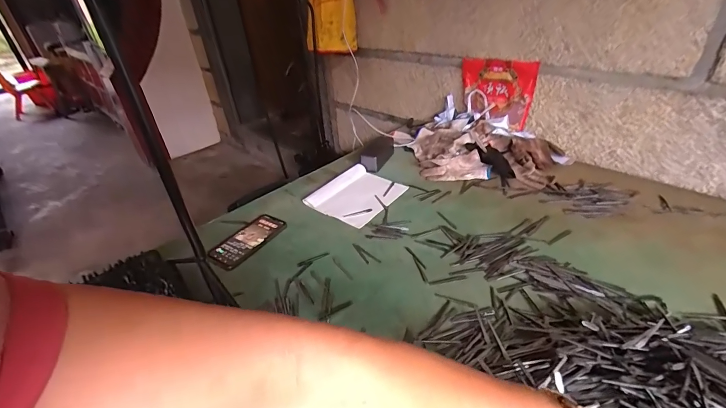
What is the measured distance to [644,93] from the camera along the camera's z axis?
0.747 meters

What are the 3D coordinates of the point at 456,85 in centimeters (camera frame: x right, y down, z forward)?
(29.2, -37.1, 108.3)

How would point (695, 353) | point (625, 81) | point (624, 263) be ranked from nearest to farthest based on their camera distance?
point (695, 353), point (624, 263), point (625, 81)

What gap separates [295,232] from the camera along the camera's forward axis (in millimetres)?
740

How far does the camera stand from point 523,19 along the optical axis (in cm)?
86.1

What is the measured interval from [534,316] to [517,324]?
0.032 metres

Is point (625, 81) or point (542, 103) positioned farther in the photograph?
point (542, 103)

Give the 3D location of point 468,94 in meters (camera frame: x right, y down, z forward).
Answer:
(0.314, -0.326, 1.032)

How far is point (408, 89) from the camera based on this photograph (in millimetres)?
1202

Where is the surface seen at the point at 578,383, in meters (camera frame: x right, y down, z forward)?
(0.262, 0.219, 0.423)

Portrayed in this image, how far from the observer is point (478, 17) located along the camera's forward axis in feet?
3.225

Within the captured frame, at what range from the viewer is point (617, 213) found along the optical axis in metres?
0.711

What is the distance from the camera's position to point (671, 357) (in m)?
0.417

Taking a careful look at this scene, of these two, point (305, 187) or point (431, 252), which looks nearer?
point (431, 252)

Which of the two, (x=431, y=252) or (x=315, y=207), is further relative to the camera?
(x=315, y=207)

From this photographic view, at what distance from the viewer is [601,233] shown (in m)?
0.665

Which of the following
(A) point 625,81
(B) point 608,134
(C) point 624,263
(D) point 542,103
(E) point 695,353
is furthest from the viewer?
(D) point 542,103

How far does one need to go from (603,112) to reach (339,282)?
29.21 inches

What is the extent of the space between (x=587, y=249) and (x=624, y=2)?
0.519 metres

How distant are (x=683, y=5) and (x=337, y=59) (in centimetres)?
97.4

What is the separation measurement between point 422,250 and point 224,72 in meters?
2.441

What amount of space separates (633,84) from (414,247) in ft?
1.952

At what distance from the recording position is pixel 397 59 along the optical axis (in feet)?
3.829
